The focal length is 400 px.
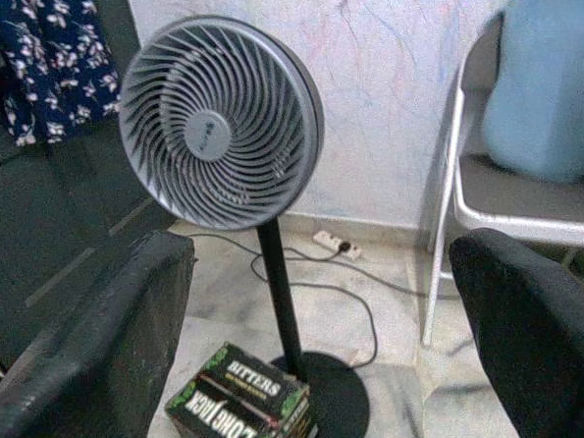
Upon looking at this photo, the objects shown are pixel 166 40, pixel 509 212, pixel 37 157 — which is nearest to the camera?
pixel 166 40

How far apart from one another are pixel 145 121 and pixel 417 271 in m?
0.91

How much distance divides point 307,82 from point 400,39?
700 mm

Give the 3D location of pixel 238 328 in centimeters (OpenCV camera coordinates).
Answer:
(-14.4, 29.1, 104.8)

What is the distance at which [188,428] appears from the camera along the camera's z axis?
2.341 ft

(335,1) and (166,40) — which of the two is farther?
(335,1)

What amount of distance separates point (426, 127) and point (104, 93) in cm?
87.1

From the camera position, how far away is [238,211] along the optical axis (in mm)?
493

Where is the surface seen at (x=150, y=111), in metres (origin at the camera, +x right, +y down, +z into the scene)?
(-0.174, -0.132, 0.483)

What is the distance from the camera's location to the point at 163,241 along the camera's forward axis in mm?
86

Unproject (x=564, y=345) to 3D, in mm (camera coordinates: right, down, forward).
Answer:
(43, 20, 61)

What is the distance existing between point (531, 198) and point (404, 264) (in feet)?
1.49

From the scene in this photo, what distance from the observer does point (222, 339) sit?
1.02m

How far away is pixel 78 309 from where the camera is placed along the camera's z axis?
0.06 metres

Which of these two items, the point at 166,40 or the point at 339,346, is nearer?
the point at 166,40

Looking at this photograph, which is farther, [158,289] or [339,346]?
[339,346]

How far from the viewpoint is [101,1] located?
1.08m

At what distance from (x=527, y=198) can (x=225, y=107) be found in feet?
2.16

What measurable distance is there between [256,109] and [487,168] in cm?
67.3

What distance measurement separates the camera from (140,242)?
8.4 centimetres

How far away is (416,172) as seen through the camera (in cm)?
116.2

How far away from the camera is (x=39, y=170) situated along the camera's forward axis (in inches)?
37.99

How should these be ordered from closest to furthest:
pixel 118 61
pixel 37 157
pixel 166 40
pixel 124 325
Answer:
pixel 124 325 < pixel 166 40 < pixel 37 157 < pixel 118 61
